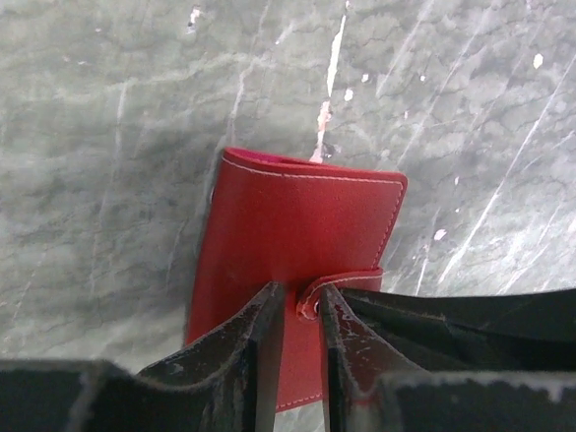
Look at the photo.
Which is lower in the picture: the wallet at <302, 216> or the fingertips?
the fingertips
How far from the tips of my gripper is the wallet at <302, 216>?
approx. 2.6 centimeters
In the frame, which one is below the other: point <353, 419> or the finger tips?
point <353, 419>
